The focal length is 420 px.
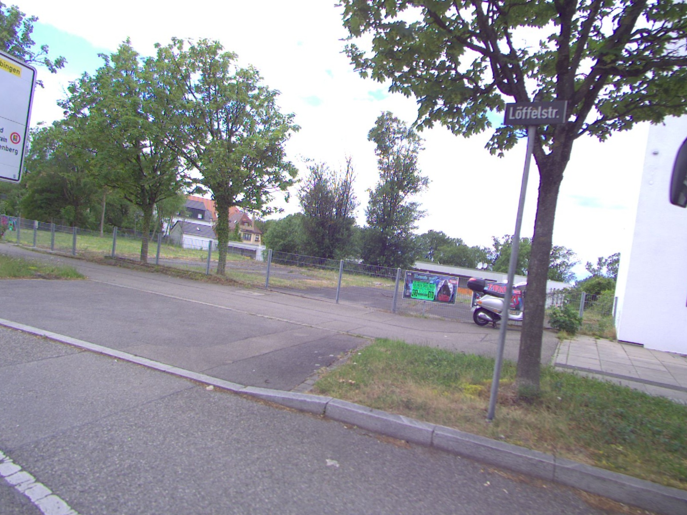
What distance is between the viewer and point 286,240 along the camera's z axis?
152 feet

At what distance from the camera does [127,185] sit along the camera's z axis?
16680 mm

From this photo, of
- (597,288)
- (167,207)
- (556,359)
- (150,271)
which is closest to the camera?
(556,359)

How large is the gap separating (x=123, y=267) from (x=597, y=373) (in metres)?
15.0

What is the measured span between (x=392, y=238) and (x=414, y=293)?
85.6 ft

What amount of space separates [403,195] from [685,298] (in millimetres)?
30226

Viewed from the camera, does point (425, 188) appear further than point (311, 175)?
No

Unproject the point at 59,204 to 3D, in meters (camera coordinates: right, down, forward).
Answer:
(-39.34, -7.03, 61.59)

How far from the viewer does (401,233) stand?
125 feet

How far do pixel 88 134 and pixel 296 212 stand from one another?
106 ft

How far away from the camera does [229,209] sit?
611 inches

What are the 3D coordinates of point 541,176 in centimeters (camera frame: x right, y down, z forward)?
(211, -84, 444)

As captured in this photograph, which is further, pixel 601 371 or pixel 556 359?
pixel 556 359

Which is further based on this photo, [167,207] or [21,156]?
[167,207]

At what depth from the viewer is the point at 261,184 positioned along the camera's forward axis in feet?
51.6

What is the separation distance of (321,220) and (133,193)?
820 inches

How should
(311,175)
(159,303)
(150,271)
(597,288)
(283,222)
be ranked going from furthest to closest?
(283,222) → (311,175) → (597,288) → (150,271) → (159,303)

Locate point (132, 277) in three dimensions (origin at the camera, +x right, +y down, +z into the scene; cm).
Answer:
(-617, 58, 1279)

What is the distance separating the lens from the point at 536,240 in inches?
180

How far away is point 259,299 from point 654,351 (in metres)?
9.12

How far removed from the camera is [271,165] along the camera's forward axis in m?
16.3

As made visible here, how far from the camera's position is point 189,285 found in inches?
482

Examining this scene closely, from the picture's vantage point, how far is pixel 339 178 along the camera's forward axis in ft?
138
